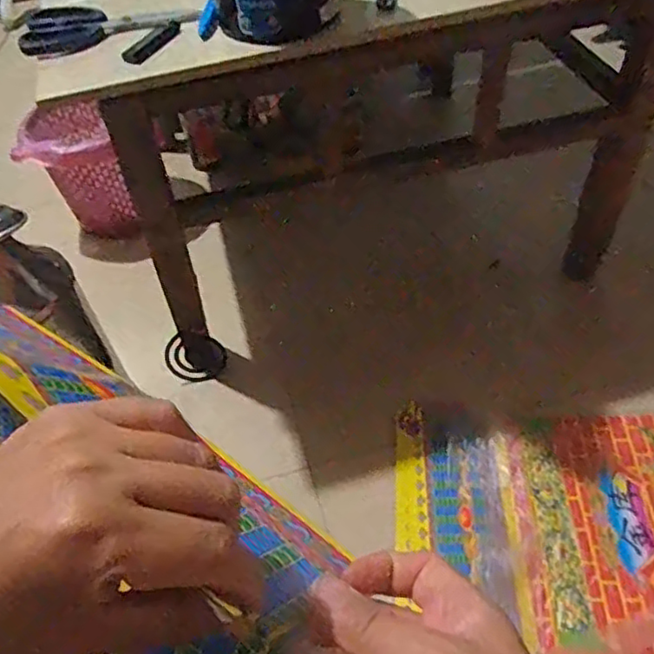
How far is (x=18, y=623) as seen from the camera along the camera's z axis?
0.193m

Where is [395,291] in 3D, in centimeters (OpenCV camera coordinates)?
(11.1, -5.7, 102.9)

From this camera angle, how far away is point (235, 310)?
1.078m

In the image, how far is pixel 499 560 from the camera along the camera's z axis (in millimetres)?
789

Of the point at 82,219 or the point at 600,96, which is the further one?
the point at 82,219

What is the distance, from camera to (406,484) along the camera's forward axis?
88.5cm

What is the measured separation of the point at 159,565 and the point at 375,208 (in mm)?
898

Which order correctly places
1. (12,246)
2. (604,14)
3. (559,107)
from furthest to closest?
(559,107) > (604,14) > (12,246)

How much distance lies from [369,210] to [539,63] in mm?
329

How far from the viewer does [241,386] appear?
1.037 metres

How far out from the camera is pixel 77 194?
121.4 centimetres

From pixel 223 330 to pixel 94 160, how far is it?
0.422 meters

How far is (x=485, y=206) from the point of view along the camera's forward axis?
100.0cm

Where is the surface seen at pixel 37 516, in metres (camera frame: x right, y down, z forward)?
(-0.088, 0.058, 0.193)

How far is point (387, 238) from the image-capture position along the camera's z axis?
3.406ft

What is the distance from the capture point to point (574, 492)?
86.1cm

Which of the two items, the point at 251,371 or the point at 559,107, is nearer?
the point at 559,107

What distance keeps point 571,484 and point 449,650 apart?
71.5 centimetres

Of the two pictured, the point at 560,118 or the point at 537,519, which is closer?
the point at 537,519

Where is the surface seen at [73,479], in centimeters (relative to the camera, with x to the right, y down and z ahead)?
(-7.9, 4.7, 19.6)

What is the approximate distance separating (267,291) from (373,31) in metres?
0.508

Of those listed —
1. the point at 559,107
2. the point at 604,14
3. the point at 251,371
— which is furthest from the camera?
the point at 251,371

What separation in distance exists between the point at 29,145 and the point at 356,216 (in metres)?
0.597
